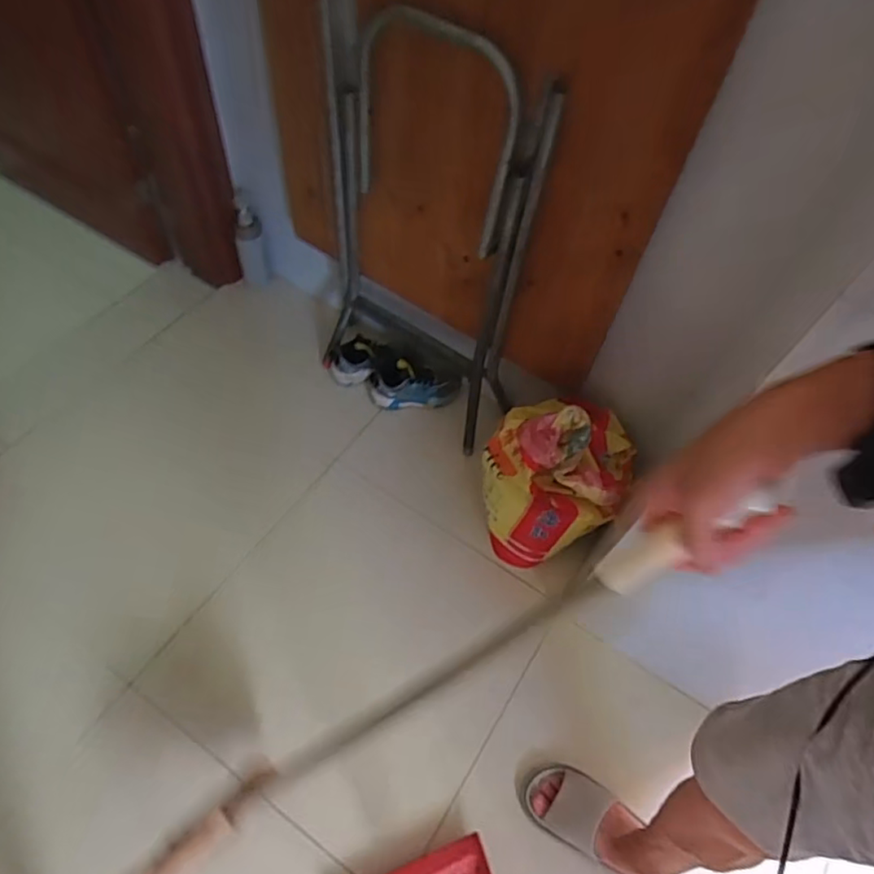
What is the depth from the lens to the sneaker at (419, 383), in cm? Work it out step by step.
Opposite edges: (367, 383), (461, 383)
Actual size across the line of sight ≈ 22.5 cm
Size in pixels = 461 - 367 = 94 px
Focal length ≈ 600 px
Distance = focal length × actual size / size in pixels = 600 × 22.5 / 94 = 143.6 cm
